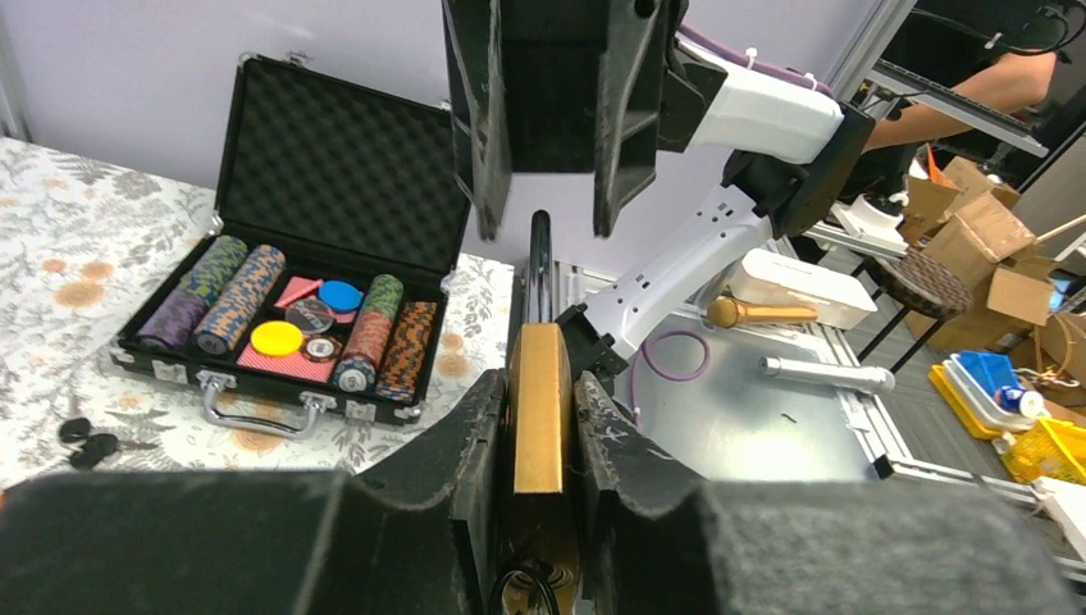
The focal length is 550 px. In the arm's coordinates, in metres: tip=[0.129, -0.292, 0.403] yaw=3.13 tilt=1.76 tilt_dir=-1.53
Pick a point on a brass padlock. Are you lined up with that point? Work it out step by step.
Brass padlock: at (541, 404)
Where the gripper would land, going straight down: below the picture
Offset right in the picture ≈ -0.006 m
Offset up in the picture ≈ -0.032 m (measured in the arm's xy plane; from this camera angle, the point appears above the landing spot)
Picture right, in the arm's axes = (cos(yaw), sin(yaw)) = (cos(3.13), sin(3.13)) = (-1.000, 0.012)
Picture up, in the arm's axes = (-sin(yaw), cos(yaw)) = (-0.012, -1.000)
Move = offset right · picture right + offset up · picture up = -0.006 · (-1.000, 0.012) + (-0.032) · (-0.012, -1.000) = (0.006, 0.032) m
Goal = tip + move = (0.129, -0.292) + (0.006, 0.032) = (0.135, -0.260) m
Length of the move = √(0.006² + 0.032²) = 0.033 m
Lined up (within 0.02 m)? 0.033 ≥ 0.02, so no
